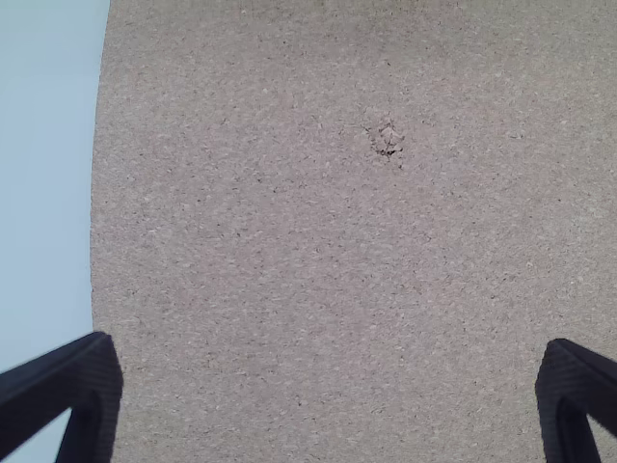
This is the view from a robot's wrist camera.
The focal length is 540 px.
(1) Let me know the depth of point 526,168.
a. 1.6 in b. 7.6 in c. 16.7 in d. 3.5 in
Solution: b
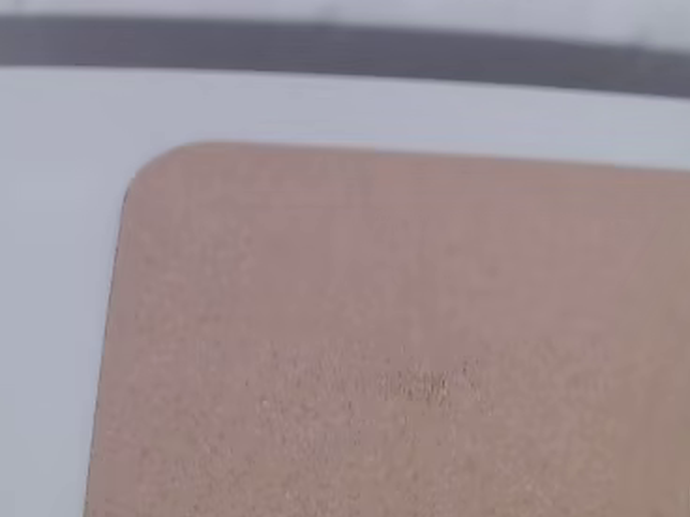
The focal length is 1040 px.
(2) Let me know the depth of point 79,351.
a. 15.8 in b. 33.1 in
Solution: a
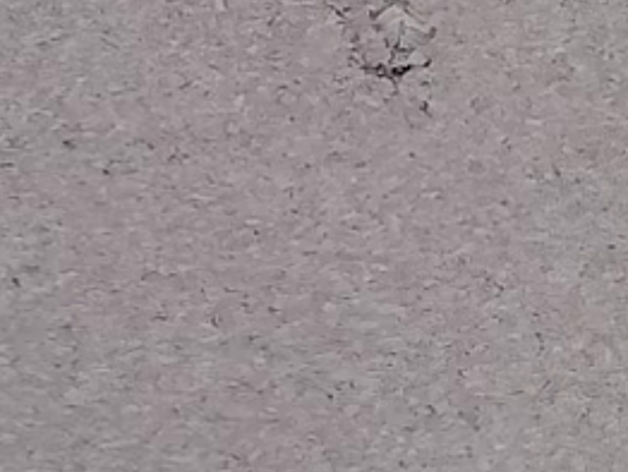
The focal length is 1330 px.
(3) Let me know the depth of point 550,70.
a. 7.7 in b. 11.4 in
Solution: a
